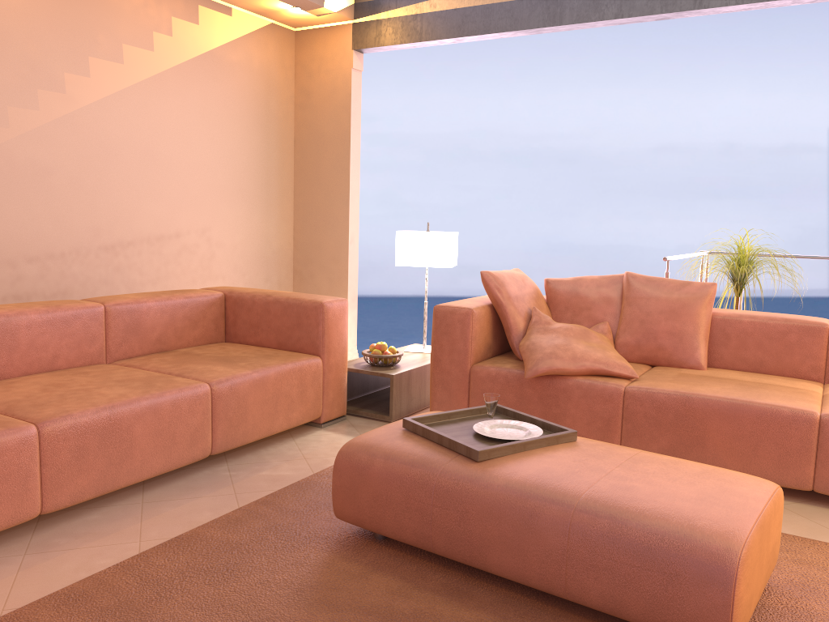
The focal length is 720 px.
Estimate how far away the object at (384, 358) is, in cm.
404.4
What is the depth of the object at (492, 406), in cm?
266.0
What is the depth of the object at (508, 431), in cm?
247.5
